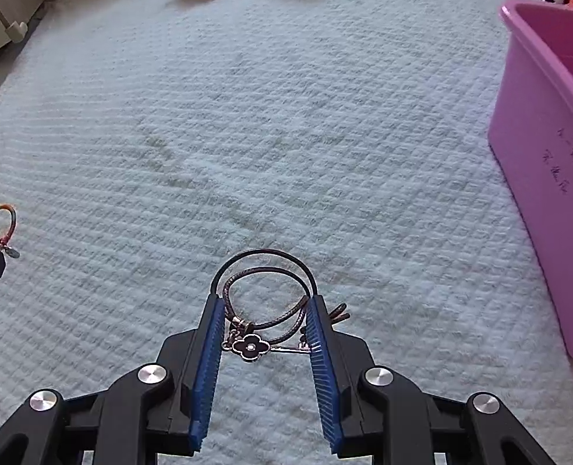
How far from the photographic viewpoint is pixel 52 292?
36.9cm

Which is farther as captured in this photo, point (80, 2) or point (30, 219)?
point (80, 2)

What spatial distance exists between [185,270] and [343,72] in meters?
0.346

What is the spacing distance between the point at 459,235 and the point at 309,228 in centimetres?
16.1

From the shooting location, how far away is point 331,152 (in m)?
0.411

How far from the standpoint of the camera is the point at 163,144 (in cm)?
44.2

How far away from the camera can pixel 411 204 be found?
14.55 inches

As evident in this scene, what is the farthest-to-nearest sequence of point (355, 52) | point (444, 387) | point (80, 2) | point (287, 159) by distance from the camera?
point (80, 2)
point (355, 52)
point (287, 159)
point (444, 387)

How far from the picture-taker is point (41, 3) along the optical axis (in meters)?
0.718

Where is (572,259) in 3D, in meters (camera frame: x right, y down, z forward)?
(0.265, 0.026, 0.252)

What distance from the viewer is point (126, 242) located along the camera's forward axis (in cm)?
39.0

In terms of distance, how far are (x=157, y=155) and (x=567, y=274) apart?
0.494m

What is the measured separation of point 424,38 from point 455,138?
226 mm

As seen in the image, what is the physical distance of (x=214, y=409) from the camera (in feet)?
0.975

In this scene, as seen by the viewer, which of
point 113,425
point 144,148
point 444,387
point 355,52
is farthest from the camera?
point 355,52

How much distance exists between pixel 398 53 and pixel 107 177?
0.462m

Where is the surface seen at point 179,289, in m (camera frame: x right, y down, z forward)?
(-0.110, 0.059, 0.355)

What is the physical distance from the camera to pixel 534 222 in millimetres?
316

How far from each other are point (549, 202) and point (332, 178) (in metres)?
0.237

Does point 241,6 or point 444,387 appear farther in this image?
point 241,6

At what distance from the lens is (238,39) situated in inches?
21.03

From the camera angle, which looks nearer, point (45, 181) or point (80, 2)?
point (45, 181)

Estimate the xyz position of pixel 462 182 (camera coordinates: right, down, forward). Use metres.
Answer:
(0.201, -0.056, 0.371)
